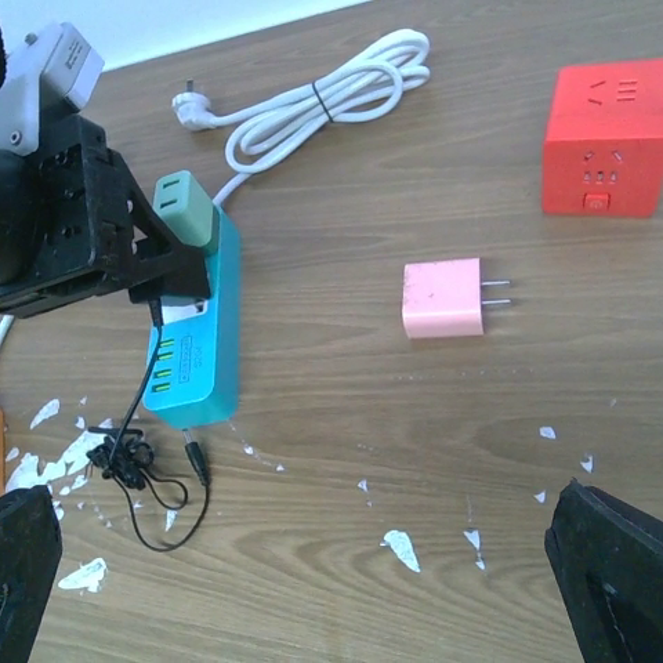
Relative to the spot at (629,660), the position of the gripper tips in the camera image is higher.
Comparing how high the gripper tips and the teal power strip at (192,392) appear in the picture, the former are lower.
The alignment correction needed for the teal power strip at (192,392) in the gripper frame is 6.5 centimetres left and 10.0 centimetres down.
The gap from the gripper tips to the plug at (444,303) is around 21.6 centimetres.
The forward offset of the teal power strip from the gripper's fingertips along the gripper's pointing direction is 19.8 centimetres.
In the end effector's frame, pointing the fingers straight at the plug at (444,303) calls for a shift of 7.5 centimetres right and 4.2 centimetres down.
